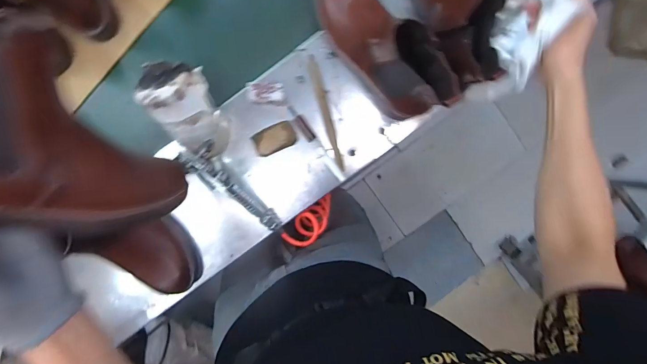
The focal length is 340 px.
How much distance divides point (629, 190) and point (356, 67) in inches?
54.87

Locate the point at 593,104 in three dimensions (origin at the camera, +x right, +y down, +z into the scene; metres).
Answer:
(1.348, -0.389, 1.698)

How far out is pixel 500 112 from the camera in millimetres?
1308

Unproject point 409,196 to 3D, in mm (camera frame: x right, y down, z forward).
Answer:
(362, 62, 1427)

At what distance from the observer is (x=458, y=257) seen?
1.444m

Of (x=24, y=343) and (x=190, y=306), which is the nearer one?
(x=24, y=343)

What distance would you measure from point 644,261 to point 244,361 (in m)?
1.211

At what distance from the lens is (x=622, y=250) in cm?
105.1

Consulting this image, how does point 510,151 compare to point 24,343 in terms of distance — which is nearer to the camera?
point 24,343

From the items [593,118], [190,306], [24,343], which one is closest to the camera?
[24,343]

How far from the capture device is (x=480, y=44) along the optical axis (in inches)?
17.70

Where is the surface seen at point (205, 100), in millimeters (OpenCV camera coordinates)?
(-174, -120, 493)

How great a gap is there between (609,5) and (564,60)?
1299 millimetres

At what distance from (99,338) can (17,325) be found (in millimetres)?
79

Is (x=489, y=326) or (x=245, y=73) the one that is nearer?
(x=245, y=73)

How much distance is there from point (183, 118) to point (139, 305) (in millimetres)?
380

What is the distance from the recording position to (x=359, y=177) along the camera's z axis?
1417 millimetres

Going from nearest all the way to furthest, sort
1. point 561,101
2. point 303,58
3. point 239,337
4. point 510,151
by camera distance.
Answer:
point 561,101 → point 239,337 → point 303,58 → point 510,151

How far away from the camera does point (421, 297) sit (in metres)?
0.532

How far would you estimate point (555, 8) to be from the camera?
0.452 m

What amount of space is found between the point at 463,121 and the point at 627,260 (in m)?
0.718

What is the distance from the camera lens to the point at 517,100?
1236mm

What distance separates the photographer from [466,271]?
4.739ft
